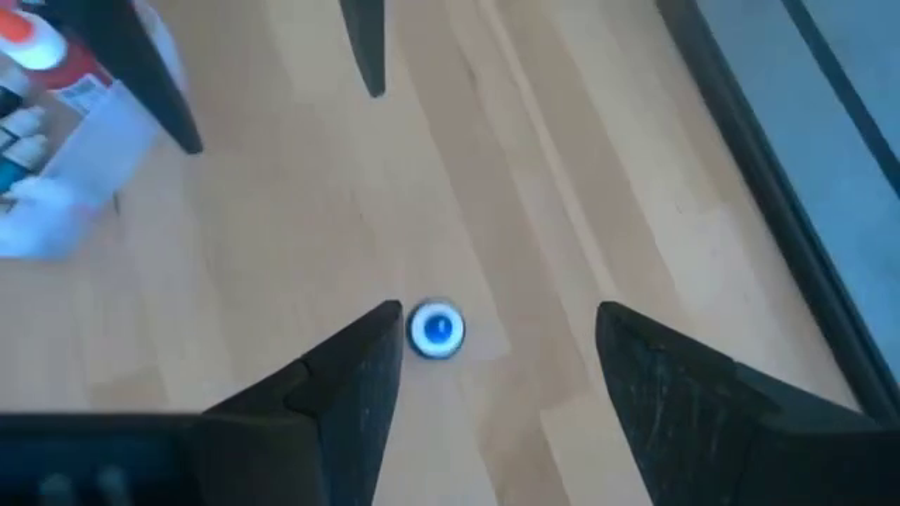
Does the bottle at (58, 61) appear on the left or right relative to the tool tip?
left
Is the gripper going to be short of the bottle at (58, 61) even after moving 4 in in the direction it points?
Yes.
